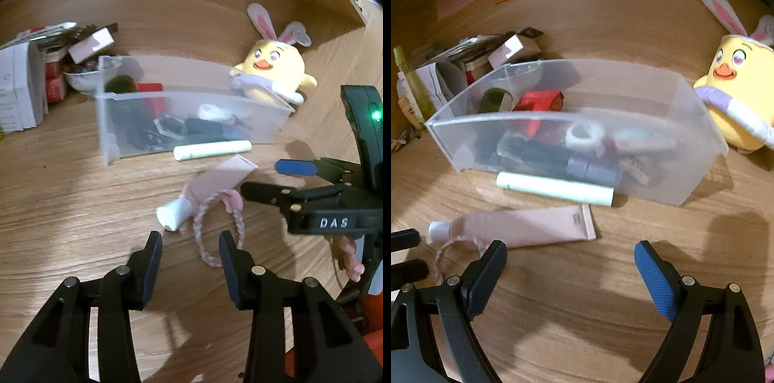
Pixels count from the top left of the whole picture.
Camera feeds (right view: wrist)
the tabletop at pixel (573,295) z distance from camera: 0.111 m.
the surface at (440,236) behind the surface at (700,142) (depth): 0.025 m.
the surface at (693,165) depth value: 0.107 m.
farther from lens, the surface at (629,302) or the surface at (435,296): The surface at (629,302).
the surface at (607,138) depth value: 0.110 m.
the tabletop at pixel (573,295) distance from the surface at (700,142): 0.128 m.
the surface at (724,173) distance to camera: 0.172 m.
